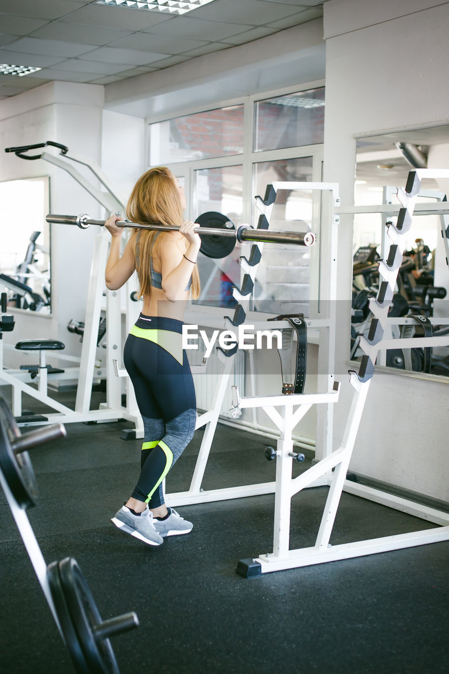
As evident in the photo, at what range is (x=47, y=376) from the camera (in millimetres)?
4938

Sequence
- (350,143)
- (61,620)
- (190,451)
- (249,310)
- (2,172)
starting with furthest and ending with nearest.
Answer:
(2,172), (249,310), (190,451), (350,143), (61,620)

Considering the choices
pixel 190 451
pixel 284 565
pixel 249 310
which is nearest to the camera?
pixel 284 565

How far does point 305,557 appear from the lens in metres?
2.68

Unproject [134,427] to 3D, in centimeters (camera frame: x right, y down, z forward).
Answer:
(-67, 67, 504)

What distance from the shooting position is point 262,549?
9.39 feet

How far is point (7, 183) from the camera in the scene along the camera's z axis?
7.11 meters

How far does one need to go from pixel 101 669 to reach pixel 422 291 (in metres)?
3.68

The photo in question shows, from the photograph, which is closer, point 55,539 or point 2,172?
point 55,539

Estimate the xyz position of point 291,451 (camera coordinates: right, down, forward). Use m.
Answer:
(0.25, 0.43, 2.57)

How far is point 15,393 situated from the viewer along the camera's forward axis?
478cm

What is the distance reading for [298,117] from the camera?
508 cm

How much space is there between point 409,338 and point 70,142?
13.6 feet

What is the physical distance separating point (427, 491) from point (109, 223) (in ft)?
6.58

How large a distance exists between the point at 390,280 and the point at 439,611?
1265mm

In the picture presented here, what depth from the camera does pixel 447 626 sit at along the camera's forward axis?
7.37 feet

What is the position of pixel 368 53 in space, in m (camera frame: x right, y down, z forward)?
(0.76, -1.49, 3.59)

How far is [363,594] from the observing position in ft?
8.11

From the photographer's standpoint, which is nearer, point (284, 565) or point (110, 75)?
point (284, 565)

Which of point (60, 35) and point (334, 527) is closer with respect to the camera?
point (334, 527)

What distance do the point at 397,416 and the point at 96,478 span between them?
1.67 meters

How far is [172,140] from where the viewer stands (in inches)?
247

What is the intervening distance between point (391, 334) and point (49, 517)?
2116 millimetres
